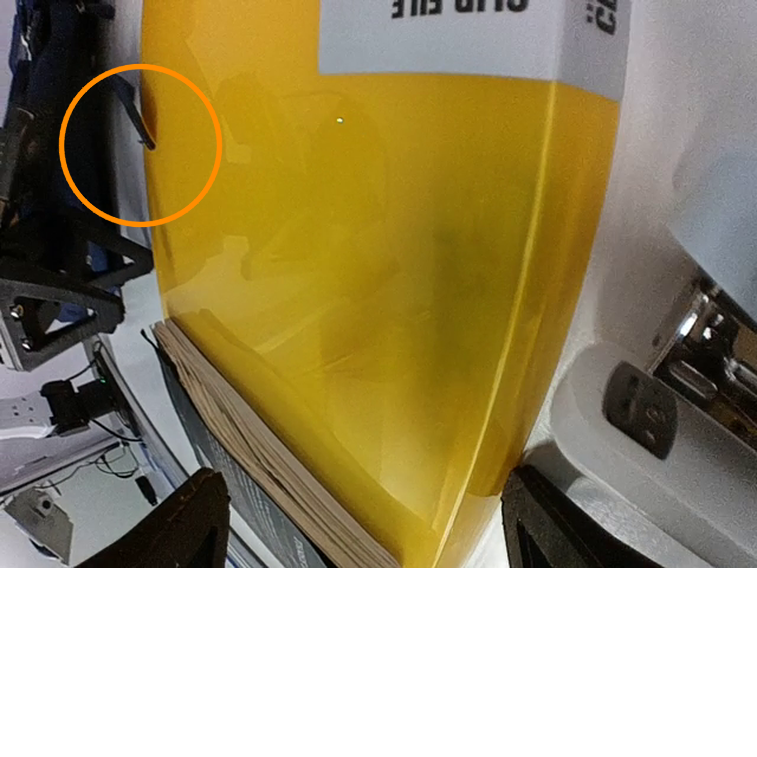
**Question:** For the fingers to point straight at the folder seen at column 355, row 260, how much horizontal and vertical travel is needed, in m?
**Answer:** 0.006 m left / 0.049 m up.

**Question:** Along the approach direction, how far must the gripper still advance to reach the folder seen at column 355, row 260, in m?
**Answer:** 0.029 m.

